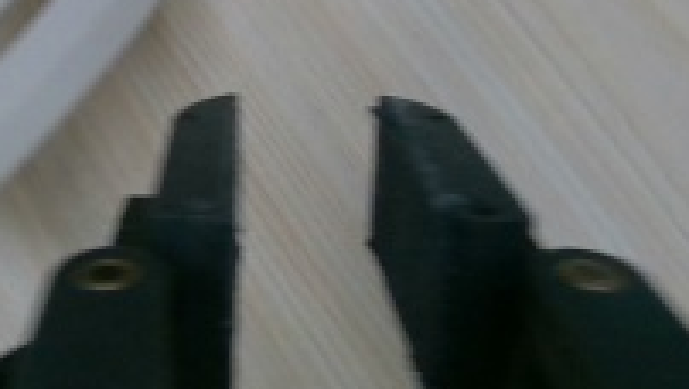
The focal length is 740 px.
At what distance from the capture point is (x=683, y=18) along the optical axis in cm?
18.6

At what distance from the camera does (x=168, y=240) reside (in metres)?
0.076

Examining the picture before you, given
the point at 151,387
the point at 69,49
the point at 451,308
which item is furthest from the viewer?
the point at 69,49

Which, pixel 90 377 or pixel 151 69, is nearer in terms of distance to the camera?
pixel 90 377

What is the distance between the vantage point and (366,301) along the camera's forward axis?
0.167 meters

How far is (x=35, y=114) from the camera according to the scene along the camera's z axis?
0.132 meters

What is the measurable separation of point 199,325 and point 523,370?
0.110 ft

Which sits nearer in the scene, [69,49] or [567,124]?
[69,49]

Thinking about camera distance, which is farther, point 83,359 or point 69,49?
point 69,49

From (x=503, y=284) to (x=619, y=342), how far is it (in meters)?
0.016

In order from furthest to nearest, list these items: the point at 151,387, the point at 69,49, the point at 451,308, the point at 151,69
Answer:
the point at 151,69 → the point at 69,49 → the point at 451,308 → the point at 151,387

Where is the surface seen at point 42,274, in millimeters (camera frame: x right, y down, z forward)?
(-67, 18, 160)

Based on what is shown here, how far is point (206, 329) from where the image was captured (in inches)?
3.11

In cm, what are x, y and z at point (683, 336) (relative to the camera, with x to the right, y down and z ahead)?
(2.9, 1.2, 7.0)

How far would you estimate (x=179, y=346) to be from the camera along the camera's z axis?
0.079 meters

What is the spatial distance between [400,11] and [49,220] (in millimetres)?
96

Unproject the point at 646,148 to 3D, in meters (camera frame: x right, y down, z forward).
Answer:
(0.068, -0.011, 0.180)

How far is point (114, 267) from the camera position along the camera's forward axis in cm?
7.2

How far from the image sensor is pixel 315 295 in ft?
0.546

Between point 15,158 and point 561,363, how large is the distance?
0.329 ft

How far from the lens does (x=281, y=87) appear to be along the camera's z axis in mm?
173

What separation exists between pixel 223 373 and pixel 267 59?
0.106 m
